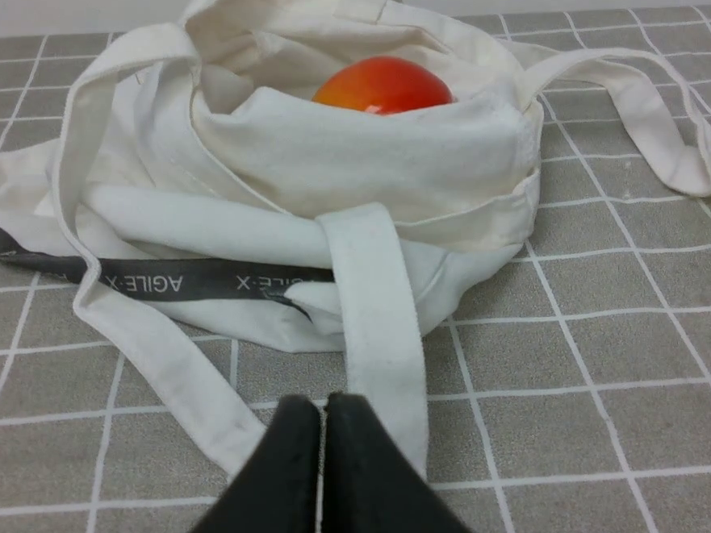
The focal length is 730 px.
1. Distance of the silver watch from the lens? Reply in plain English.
I can't find the silver watch in this picture.
2. Is it the spot at (x=186, y=131) or the spot at (x=446, y=20) that's farther from the camera? Reply in plain English.
As for the spot at (x=186, y=131) and the spot at (x=446, y=20), the farther away is the spot at (x=446, y=20).
3. Find the round red-orange fruit and give the pixel.
(x=383, y=85)
